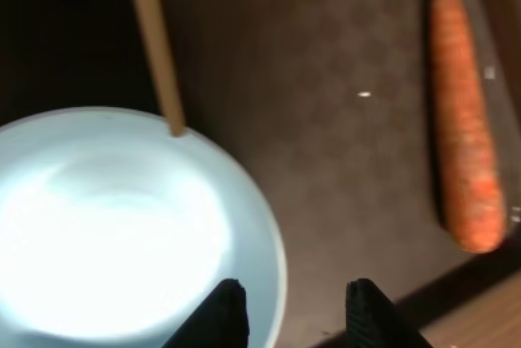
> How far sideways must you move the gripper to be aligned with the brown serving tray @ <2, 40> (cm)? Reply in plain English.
For the brown serving tray: 11.1 cm left.
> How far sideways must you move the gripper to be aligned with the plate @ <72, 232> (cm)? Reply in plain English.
For the plate @ <72, 232>: 8.8 cm left.
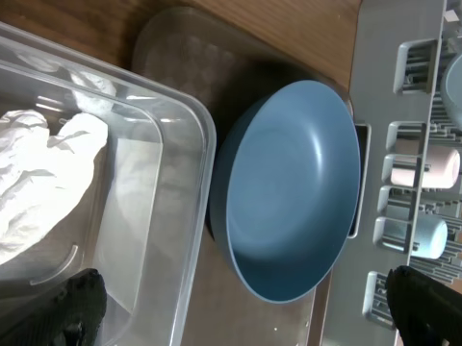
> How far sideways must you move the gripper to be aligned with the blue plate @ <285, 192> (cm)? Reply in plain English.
For the blue plate: 4.5 cm right.
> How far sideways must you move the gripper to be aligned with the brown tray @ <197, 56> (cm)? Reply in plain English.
For the brown tray: 3.5 cm left.
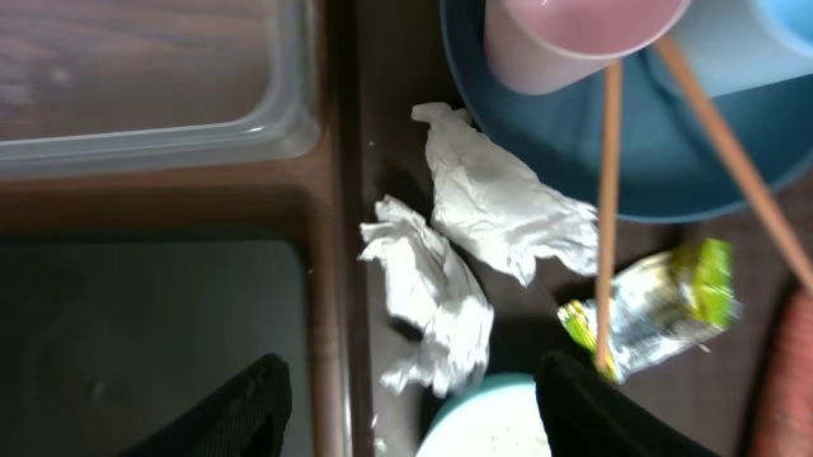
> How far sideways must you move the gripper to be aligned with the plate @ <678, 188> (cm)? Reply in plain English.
For the plate @ <678, 188>: 14.3 cm right.
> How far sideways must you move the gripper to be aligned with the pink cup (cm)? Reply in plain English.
For the pink cup: 5.5 cm right.
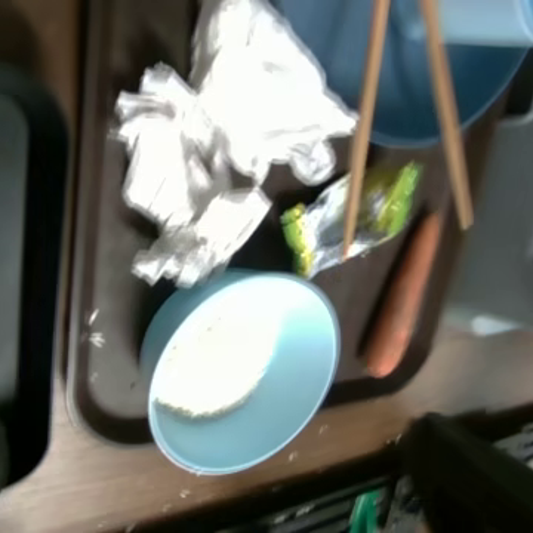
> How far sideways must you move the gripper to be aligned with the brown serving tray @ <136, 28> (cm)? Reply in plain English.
For the brown serving tray: 3.2 cm left.
